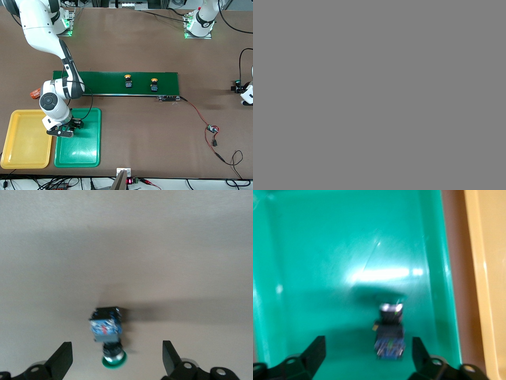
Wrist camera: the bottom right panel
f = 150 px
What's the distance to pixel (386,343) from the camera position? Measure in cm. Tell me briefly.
Roughly 18.6 centimetres from the viewpoint.
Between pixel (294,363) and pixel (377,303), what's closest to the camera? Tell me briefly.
Should be pixel (294,363).
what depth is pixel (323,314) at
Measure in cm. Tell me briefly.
It's roughly 21.3 centimetres from the lens.
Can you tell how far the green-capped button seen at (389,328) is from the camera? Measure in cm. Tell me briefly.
18.8 centimetres, roughly.
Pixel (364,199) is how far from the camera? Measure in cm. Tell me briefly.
It's 21.4 centimetres away.
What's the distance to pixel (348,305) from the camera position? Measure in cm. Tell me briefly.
Around 21.3 centimetres.
